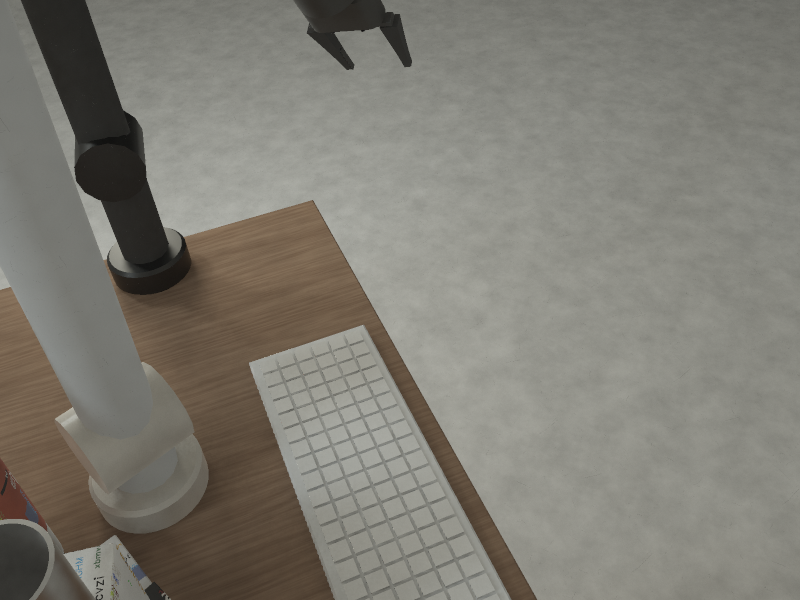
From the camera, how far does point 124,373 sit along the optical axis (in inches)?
23.46

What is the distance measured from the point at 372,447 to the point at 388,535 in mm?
93

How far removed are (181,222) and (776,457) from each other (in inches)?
58.18

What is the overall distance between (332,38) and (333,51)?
18mm

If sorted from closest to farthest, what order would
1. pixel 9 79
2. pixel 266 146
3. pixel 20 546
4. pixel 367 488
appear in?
pixel 9 79 → pixel 20 546 → pixel 367 488 → pixel 266 146

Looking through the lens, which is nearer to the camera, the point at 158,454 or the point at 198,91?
the point at 158,454

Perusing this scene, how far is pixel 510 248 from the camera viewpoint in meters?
1.90

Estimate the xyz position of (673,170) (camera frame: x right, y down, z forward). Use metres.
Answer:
(0.722, -0.342, 2.087)

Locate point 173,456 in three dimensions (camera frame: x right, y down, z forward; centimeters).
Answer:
(-20.4, 14.1, 71.0)

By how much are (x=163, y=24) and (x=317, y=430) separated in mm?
2580

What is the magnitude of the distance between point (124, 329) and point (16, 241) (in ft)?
0.42

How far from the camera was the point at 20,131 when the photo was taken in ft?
1.39

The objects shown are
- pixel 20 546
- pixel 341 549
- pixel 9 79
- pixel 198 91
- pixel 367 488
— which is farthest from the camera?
pixel 198 91

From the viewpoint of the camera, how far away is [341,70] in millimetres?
2591

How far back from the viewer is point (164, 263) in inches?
36.33

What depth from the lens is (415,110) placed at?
2383 millimetres

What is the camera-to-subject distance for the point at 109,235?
2.03m

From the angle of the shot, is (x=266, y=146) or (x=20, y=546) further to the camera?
(x=266, y=146)

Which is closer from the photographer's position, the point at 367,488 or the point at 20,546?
the point at 20,546

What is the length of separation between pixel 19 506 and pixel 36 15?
0.43 metres

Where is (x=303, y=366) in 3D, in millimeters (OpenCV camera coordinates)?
(-100, 69, 818)

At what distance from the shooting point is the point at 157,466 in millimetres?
688

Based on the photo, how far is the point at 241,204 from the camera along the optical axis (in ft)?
6.87
